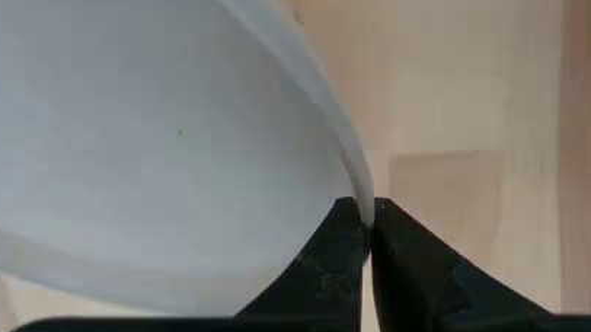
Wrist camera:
- Depth estimate for pixel x=106, y=287, please.
- 0.179 meters
- Depth estimate for pixel x=524, y=6, please.
- 0.160 meters
- Depth estimate for pixel x=40, y=95, please.
- 0.132 meters
- Depth estimate for pixel x=24, y=294, please.
- 0.232 meters
- Depth estimate for pixel x=178, y=223, please.
- 0.155 meters
- Depth estimate for pixel x=447, y=79, please.
- 0.174 meters
